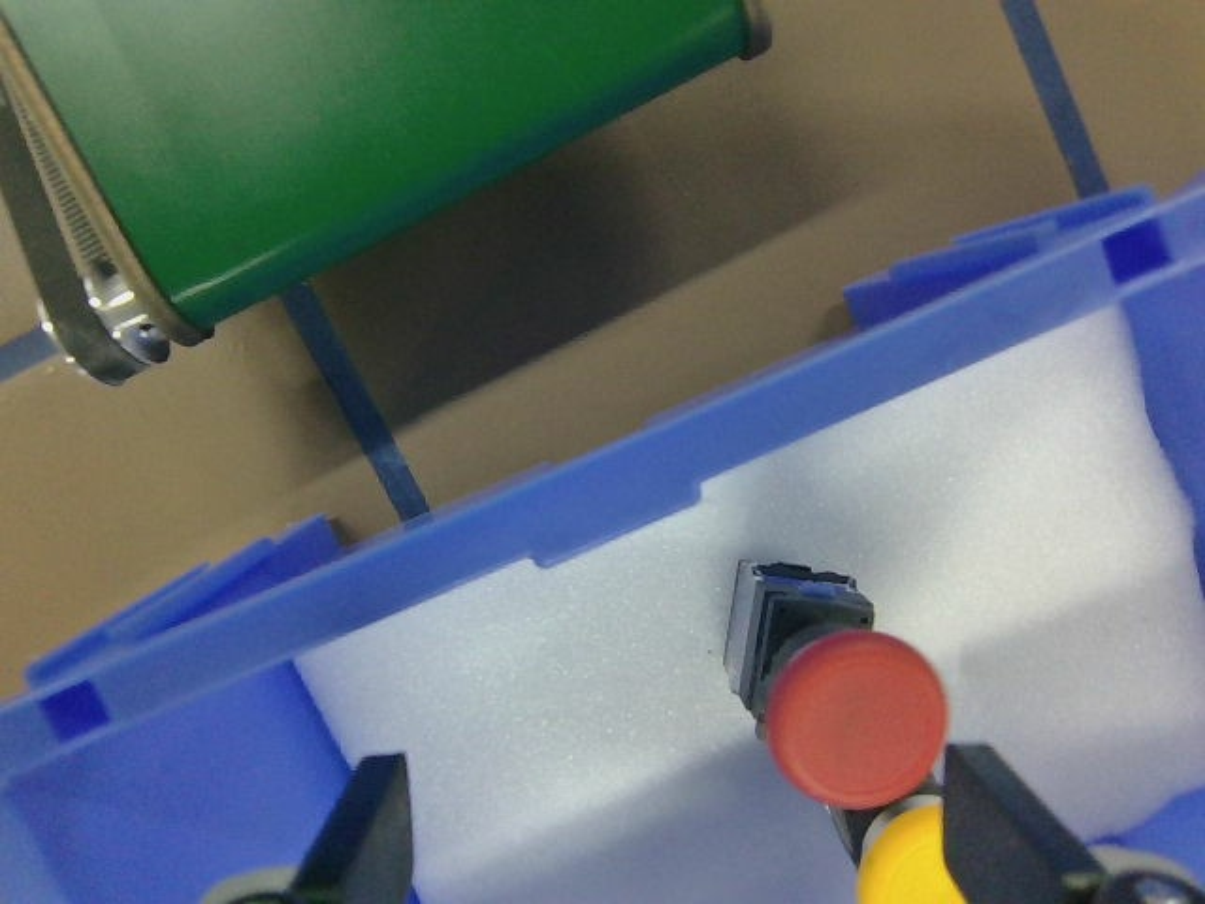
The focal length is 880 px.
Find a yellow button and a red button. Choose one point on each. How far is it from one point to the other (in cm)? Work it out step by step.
Yellow button: at (900, 871), depth ~ 19.0 cm
Red button: at (855, 714), depth ~ 18.2 cm
Offset across the image ~ 3.9 cm
Depth offset = 19.0 - 18.2 = 0.8 cm
Straight-line distance = sqrt(offset across the image**2 + depth offset**2) = sqrt(3.9**2 + 0.8**2) = 4.0 cm
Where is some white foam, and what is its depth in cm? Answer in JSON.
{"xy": [1002, 503], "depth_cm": 26.3}
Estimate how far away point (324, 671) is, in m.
0.261
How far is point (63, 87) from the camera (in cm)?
19.5
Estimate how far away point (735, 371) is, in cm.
27.9
